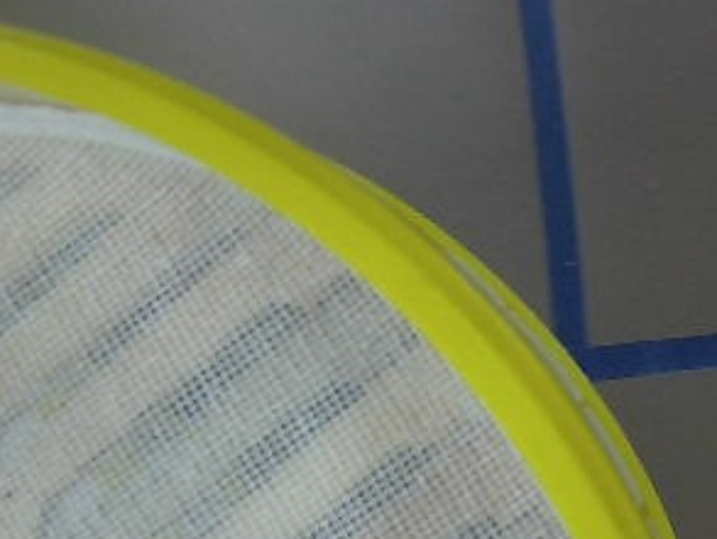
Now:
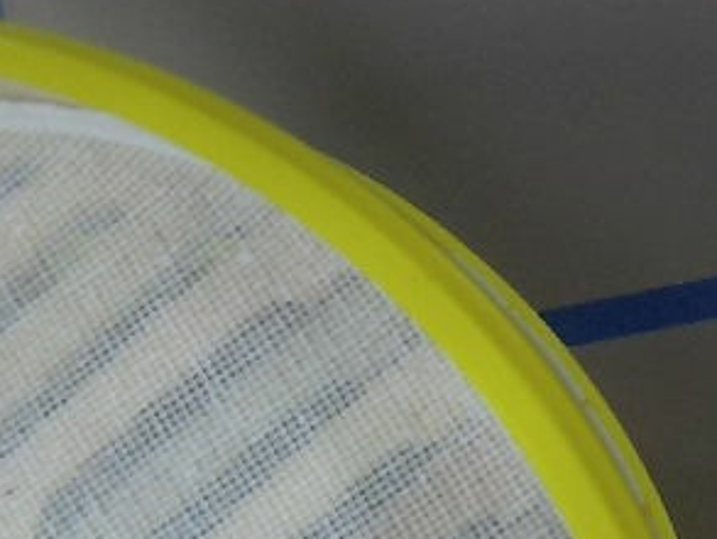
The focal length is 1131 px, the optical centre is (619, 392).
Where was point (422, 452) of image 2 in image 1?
moved
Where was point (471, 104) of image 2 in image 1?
hidden
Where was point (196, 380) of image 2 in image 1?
moved
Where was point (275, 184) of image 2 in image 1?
moved
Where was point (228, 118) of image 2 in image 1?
moved
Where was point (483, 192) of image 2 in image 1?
hidden
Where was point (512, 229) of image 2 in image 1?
hidden
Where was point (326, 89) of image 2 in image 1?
hidden
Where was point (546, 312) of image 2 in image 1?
hidden
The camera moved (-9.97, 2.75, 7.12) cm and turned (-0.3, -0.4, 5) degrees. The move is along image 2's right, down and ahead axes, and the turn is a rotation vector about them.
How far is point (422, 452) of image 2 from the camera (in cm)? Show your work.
Match in image 1: it moved, so can't triangulate
Depth ≈ 14.7 cm
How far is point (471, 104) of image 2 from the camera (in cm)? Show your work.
Match in image 1: hidden, so can't triangulate
Depth ≈ 28.1 cm
